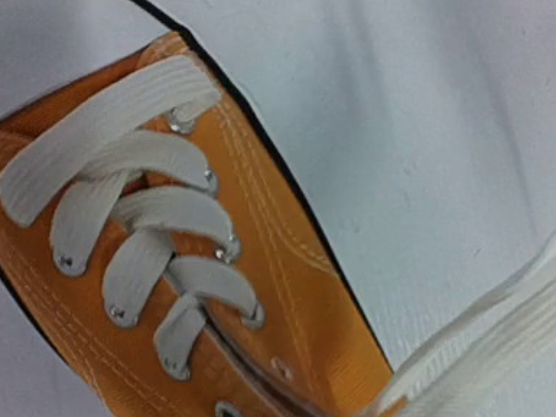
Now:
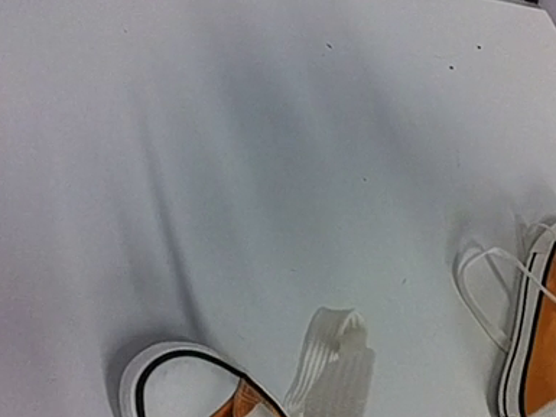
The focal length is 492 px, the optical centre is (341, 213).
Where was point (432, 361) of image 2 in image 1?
[542, 119]
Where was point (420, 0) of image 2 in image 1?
out of view
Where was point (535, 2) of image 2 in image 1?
out of view
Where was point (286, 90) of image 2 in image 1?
out of view
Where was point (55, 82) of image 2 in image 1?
out of view
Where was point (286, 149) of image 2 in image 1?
out of view
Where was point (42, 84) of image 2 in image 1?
out of view
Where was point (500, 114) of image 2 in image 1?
out of view
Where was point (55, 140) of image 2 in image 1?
out of view
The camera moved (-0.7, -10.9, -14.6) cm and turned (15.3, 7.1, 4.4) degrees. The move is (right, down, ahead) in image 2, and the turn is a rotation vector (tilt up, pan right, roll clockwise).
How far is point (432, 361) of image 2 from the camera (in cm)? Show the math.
Same point in image 1: (542, 119)
Lens distortion: too large to triangulate
Estimated depth ≈ 37.8 cm
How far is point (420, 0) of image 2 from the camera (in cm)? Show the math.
Same point in image 1: out of view, so can't triangulate
Estimated depth ≈ 55.0 cm
